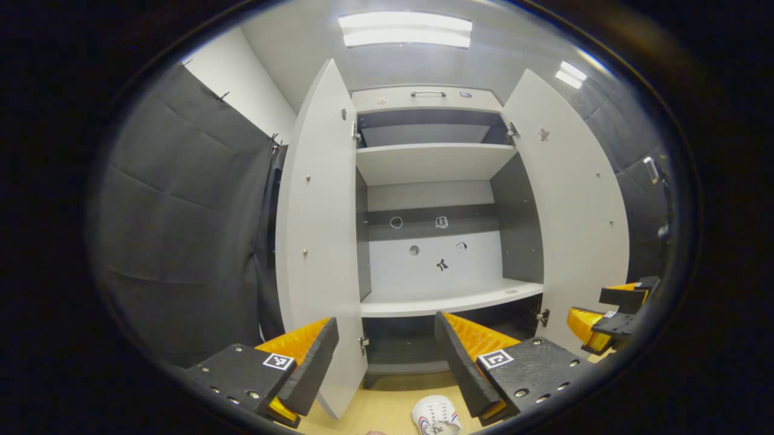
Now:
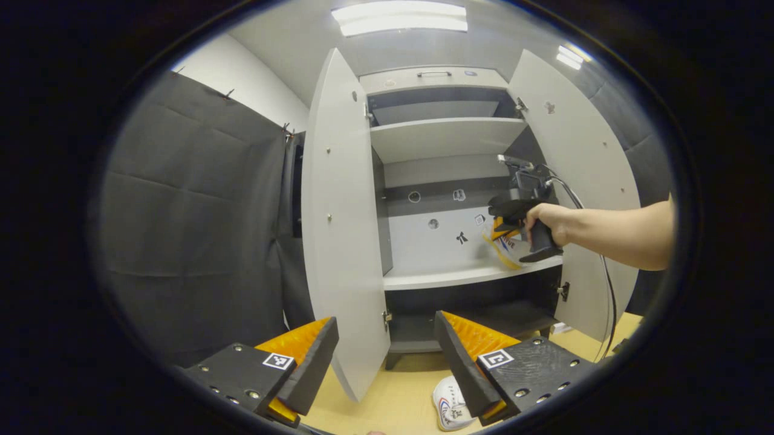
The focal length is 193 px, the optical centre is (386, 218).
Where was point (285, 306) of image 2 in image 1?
[260, 321]
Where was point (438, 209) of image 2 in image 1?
[419, 235]
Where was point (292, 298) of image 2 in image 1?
[268, 313]
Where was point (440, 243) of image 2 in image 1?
[420, 270]
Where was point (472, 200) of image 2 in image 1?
[454, 228]
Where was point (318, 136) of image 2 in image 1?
[299, 159]
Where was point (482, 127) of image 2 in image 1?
[471, 154]
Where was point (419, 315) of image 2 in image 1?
[399, 338]
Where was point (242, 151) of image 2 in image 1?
[228, 158]
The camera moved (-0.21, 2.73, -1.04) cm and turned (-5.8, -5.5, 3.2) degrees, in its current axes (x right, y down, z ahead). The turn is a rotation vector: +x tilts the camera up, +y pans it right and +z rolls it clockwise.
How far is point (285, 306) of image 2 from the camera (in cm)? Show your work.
Match in image 1: (260, 321)
Lens distortion: too large to triangulate
Depth ≈ 63.9 cm
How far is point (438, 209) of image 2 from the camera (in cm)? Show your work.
Match in image 1: (419, 235)
Lens distortion: small
Without the rotation = (419, 235) rotated by (5.8, 5.5, -3.2) degrees = (439, 213)
Parallax in y = 213 - 209 = 4 px, too small to triangulate
Depth ≈ 65.0 cm
